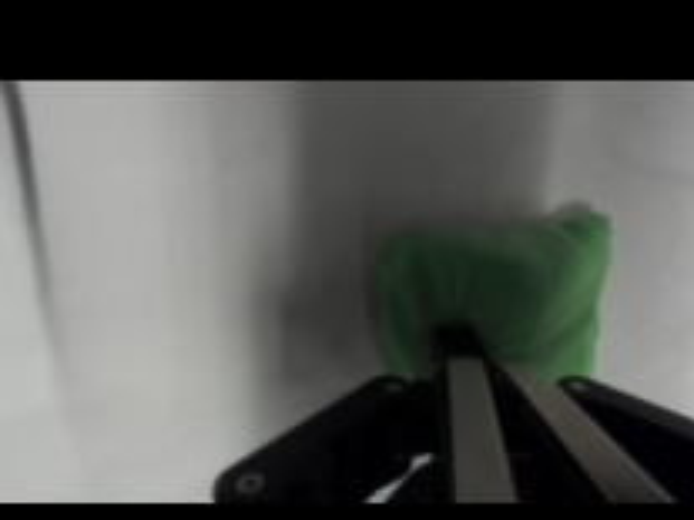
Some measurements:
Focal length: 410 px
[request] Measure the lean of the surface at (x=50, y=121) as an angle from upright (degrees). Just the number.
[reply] 90
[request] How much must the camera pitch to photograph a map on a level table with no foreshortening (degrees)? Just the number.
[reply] 12
